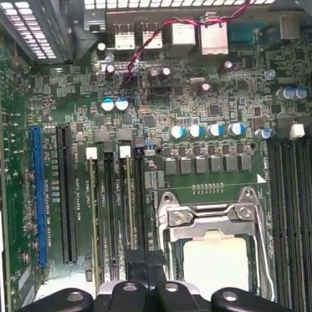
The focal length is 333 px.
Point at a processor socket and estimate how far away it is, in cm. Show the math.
Pixel: (216, 254)
Endpoints: (162, 249), (266, 242)
Apparent size = √((266 − 162)² + (249 − 242)²) = 104 px
Physical size ≈ 7.0 cm
Depth = focal length × physical size ÷ apparent size = 333 × 7.0 ÷ 104 = 22.4 cm
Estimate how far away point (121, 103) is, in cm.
21.7
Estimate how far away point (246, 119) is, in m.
0.23
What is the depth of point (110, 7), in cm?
18.8
